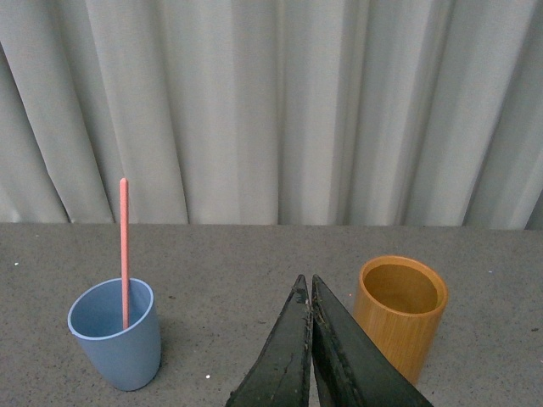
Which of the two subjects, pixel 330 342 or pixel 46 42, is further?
pixel 46 42

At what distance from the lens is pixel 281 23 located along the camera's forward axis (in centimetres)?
50.4

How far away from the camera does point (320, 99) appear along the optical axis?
52.9 cm

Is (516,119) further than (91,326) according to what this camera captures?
Yes

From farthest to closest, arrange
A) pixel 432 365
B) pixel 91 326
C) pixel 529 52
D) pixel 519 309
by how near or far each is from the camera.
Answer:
pixel 529 52, pixel 519 309, pixel 432 365, pixel 91 326

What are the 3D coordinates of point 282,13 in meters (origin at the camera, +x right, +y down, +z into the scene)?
(0.017, -0.288, 0.498)

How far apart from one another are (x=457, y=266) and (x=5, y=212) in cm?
82.3

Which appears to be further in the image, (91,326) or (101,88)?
(101,88)

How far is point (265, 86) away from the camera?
0.517m

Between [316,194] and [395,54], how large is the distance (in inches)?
10.14

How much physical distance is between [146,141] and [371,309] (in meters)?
0.431

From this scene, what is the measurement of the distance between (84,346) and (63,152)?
0.373 meters

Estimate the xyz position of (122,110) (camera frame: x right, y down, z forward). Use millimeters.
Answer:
(-230, -149, 518)

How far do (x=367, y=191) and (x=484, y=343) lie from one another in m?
0.315

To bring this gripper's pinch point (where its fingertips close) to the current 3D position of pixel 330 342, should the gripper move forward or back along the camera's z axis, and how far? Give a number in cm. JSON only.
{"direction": "back", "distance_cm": 2.8}

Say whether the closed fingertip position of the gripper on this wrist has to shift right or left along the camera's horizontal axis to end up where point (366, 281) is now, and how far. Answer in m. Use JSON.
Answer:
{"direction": "right", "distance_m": 0.089}

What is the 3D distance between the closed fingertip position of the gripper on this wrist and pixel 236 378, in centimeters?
32.4

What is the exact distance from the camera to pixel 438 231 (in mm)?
621

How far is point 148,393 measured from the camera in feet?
1.177

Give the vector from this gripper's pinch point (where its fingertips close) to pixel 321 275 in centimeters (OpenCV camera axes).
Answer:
(6.9, 8.2, 41.6)

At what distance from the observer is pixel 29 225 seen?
63.6cm

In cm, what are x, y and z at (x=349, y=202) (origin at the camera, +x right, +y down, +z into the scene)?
(15.5, -1.0, 67.0)

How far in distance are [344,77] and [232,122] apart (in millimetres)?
183

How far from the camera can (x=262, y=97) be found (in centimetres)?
52.1

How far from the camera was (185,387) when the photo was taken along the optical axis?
36.3 cm

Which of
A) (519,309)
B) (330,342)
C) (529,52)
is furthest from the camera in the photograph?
(529,52)

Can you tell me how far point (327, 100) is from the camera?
1.720 feet
